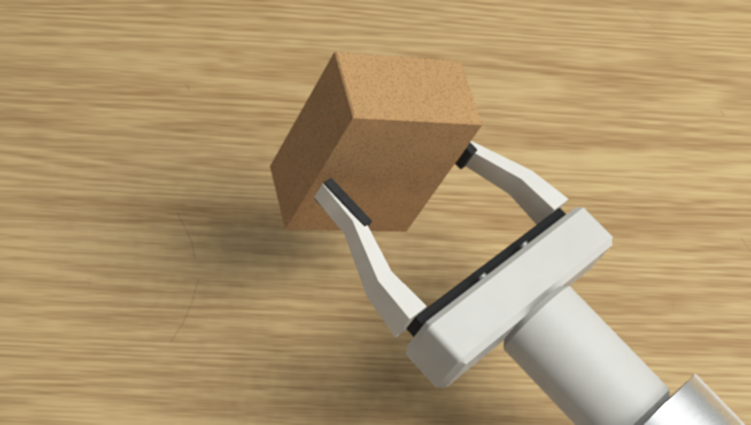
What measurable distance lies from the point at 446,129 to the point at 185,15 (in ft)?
0.901

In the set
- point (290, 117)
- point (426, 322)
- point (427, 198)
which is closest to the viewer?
point (426, 322)

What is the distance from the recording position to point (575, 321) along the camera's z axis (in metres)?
0.726

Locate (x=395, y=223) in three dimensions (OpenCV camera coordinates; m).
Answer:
(0.010, 0.006, 0.799)

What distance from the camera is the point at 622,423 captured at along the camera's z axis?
0.714 m

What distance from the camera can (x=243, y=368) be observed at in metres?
0.826

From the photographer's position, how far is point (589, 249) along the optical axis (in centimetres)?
76.7

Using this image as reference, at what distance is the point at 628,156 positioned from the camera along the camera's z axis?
3.022 feet

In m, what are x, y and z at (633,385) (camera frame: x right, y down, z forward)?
(0.118, 0.079, 0.718)

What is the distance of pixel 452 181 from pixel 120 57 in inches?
8.33

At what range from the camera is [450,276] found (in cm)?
86.7

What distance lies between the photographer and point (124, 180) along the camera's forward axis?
0.885 metres

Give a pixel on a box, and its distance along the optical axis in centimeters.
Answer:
(375,139), 73.0 centimeters

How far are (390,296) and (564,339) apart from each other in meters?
0.084

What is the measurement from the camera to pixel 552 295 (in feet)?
2.400

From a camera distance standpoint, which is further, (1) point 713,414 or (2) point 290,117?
(2) point 290,117

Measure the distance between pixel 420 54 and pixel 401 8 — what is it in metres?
0.037

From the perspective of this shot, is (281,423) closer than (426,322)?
No
